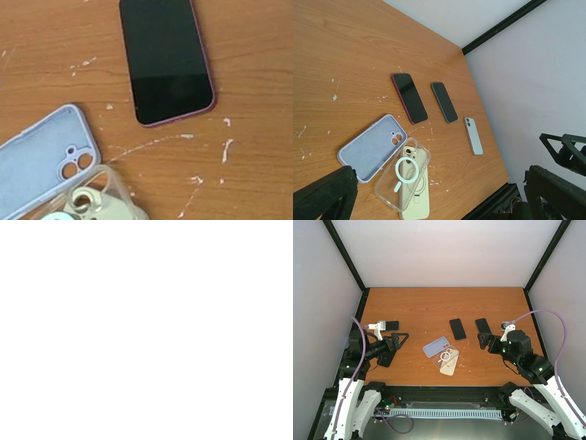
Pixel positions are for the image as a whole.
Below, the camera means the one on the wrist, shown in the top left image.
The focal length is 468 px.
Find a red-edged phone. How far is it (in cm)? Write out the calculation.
Position in the image: (166, 48)
Opposite edges: (126, 58), (202, 41)
Span in pixels = √((202 - 126)² + (58 - 41)²) = 78 px
True span ≈ 7.1 cm
Depth = focal length · true span / span in pixels = 468 · 7.1 / 78 = 42.6 cm
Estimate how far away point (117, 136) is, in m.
0.42
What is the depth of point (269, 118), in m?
0.36
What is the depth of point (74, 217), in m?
0.39
